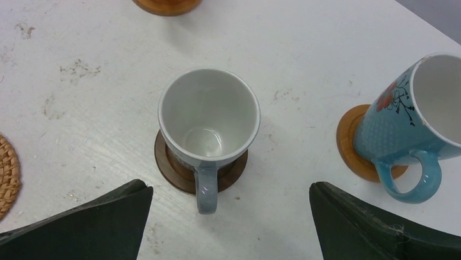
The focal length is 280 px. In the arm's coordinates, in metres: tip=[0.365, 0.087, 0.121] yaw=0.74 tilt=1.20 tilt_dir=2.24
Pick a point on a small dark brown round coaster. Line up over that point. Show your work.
Small dark brown round coaster: pixel (177, 173)
Where the gripper would land: (218, 202)
Gap right in the image ~ -0.031 m
Gap up in the image ~ 0.035 m
Image right, in the arm's axes = (cos(yaw), sin(yaw)) = (cos(0.74), sin(0.74)) = (0.738, 0.674)
Image up, in the arm's axes = (-sin(yaw), cos(yaw)) = (-0.674, 0.738)
Move = gap right * image right + gap up * image up = -0.031 * (0.738, 0.674) + 0.035 * (-0.674, 0.738) = (-0.046, 0.005) m
New position = tip + move = (0.365, 0.087) + (-0.046, 0.005) = (0.319, 0.092) m
Distance to move = sqrt((-0.046)**2 + 0.005**2) = 0.046 m
Lined up to begin with (within 0.02 m)? 0.046 >= 0.02, so no
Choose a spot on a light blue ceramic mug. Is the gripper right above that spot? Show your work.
Light blue ceramic mug: pixel (407, 123)
Where the gripper would land: (218, 202)
Gap right in the image ~ 0.140 m
Gap up in the image ~ 0.059 m
Image right, in the arm's axes = (cos(yaw), sin(yaw)) = (cos(0.74), sin(0.74)) = (0.738, 0.674)
Image up, in the arm's axes = (-sin(yaw), cos(yaw)) = (-0.674, 0.738)
Move = gap right * image right + gap up * image up = 0.140 * (0.738, 0.674) + 0.059 * (-0.674, 0.738) = (0.064, 0.138) m
New position = tip + move = (0.365, 0.087) + (0.064, 0.138) = (0.429, 0.225) m
Distance to move = sqrt(0.064**2 + 0.138**2) = 0.152 m
Lined up (within 0.02 m)? 0.152 >= 0.02, so no
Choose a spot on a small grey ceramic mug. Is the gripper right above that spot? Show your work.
Small grey ceramic mug: pixel (209, 106)
Where the gripper would land: (218, 202)
Gap right in the image ~ -0.007 m
Gap up in the image ~ 0.083 m
Image right, in the arm's axes = (cos(yaw), sin(yaw)) = (cos(0.74), sin(0.74)) = (0.738, 0.674)
Image up, in the arm's axes = (-sin(yaw), cos(yaw)) = (-0.674, 0.738)
Move = gap right * image right + gap up * image up = -0.007 * (0.738, 0.674) + 0.083 * (-0.674, 0.738) = (-0.061, 0.057) m
New position = tip + move = (0.365, 0.087) + (-0.061, 0.057) = (0.304, 0.144) m
Distance to move = sqrt((-0.061)**2 + 0.057**2) = 0.083 m
Lined up (within 0.02 m)? 0.083 >= 0.02, so no
